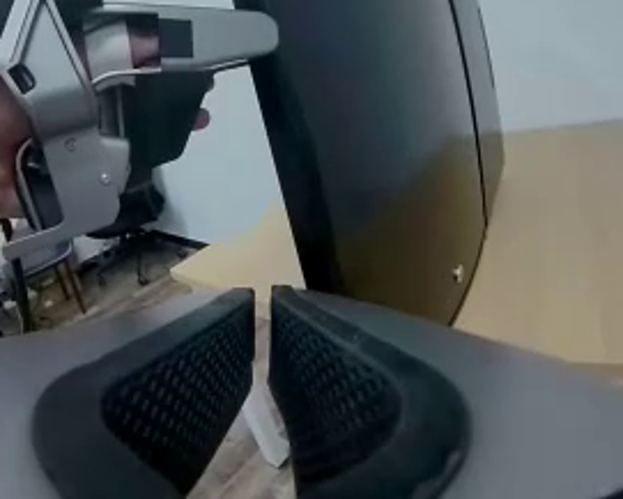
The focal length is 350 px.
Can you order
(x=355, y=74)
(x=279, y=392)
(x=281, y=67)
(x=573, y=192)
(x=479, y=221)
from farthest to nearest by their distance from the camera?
(x=573, y=192), (x=479, y=221), (x=355, y=74), (x=281, y=67), (x=279, y=392)

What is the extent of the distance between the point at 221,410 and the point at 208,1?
2.028 metres

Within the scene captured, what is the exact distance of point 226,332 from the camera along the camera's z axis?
0.101 metres

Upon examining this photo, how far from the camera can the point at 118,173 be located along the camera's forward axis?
15.2 cm

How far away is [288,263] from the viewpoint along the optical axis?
72.6cm

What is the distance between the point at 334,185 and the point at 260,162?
1.723m

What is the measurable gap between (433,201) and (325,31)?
0.737 ft

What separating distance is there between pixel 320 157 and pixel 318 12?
98mm

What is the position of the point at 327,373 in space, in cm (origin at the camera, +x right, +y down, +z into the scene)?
(0.4, 3.2, 9.4)

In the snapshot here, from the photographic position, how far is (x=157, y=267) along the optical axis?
8.223 feet

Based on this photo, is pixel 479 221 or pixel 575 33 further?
pixel 575 33

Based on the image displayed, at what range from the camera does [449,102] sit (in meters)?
0.401

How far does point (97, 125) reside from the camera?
0.134 m

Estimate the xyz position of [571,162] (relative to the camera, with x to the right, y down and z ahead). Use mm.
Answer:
(657, -167, 771)

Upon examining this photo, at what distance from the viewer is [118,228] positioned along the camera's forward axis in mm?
2220

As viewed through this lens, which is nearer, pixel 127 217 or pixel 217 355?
pixel 217 355

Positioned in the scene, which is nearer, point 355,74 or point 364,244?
point 355,74

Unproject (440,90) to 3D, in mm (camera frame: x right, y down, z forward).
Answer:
(157, -175, 369)

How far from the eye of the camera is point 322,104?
0.676 feet

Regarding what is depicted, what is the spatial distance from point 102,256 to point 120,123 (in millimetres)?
2979

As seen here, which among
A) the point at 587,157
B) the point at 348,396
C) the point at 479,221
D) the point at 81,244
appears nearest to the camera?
the point at 348,396

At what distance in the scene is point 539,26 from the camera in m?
0.891

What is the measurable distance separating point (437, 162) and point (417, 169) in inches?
2.49
